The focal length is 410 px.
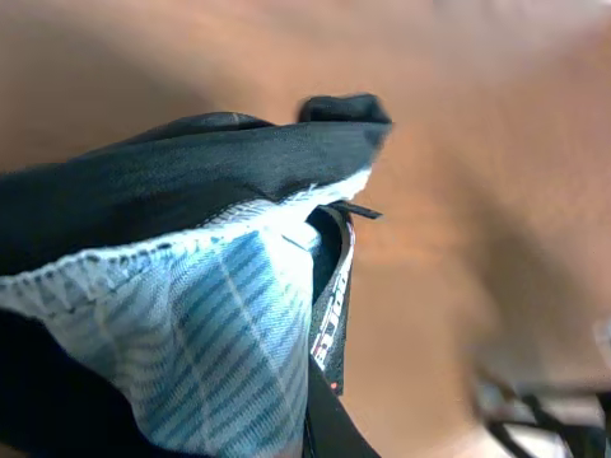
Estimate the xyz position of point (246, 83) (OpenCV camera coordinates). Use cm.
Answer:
(-4.5, -10.9, 30.6)

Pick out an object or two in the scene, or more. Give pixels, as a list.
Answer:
- black jersey [117,191]

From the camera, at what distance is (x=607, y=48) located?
696 millimetres

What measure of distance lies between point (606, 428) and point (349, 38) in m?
0.355

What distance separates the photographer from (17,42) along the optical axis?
0.739 ft

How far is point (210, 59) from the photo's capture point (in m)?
0.293

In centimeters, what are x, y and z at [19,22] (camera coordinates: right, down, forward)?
(-16.8, -12.2, 22.8)

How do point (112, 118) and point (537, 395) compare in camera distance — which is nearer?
point (112, 118)

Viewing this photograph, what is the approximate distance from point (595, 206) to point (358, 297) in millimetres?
424

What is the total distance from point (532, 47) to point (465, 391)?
17.88 inches

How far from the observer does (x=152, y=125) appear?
26.0 cm

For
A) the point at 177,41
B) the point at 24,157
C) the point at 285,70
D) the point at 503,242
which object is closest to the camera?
the point at 24,157

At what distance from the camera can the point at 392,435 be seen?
1.033ft

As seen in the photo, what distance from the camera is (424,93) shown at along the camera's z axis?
418 mm

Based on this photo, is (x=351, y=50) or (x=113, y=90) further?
(x=351, y=50)

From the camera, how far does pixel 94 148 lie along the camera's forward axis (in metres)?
0.238

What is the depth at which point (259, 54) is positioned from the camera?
318 millimetres

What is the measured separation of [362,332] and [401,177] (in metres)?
0.144
